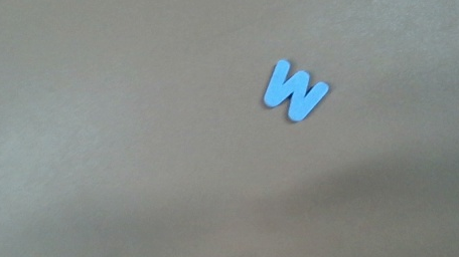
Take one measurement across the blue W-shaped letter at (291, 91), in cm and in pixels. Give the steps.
Real size ~ 3.5 cm
Endpoints: (270, 79), (315, 105)
Apparent size = sqrt((315 - 270)**2 + (105 - 79)**2) = 52 px
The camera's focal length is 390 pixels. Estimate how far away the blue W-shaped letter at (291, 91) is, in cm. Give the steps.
Depth = focal length * real size / apparent size = 390 * 3.5 / 52 = 26.2 cm
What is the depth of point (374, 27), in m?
0.26
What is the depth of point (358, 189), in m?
0.27
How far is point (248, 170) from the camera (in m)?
0.28
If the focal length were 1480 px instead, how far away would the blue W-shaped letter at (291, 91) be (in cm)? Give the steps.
Depth = focal length * real size / apparent size = 1480 * 3.5 / 52 = 99.6 cm
